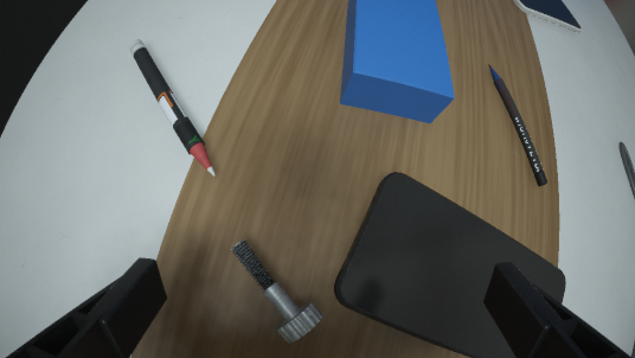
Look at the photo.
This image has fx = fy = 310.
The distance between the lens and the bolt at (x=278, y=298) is 0.12m.
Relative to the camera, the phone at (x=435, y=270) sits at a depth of 0.13m.
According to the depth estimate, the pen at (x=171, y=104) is 0.14m from the camera.
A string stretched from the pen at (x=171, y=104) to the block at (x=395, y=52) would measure 0.12m.
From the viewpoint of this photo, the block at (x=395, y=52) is 0.15m away.
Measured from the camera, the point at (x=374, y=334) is 0.13m away.
